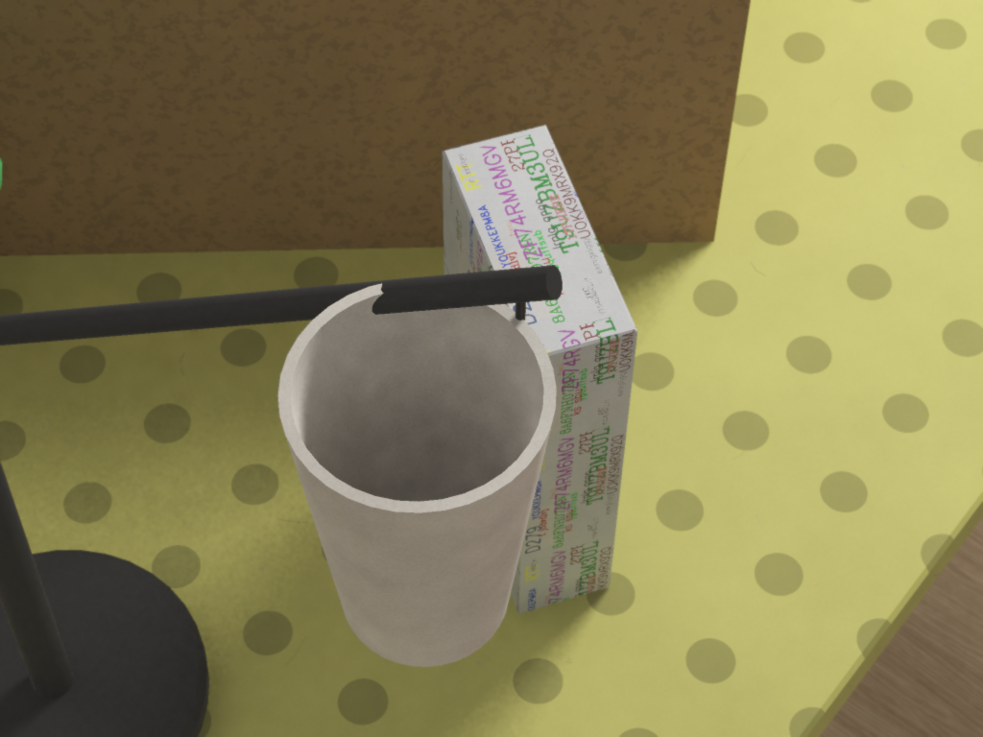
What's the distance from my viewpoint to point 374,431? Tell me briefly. Point 374,431 sits about 0.588m away.
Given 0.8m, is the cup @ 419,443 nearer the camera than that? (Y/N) Y
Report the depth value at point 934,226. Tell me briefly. The depth is 0.947m.
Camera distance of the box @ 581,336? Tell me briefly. Roughly 0.704m.
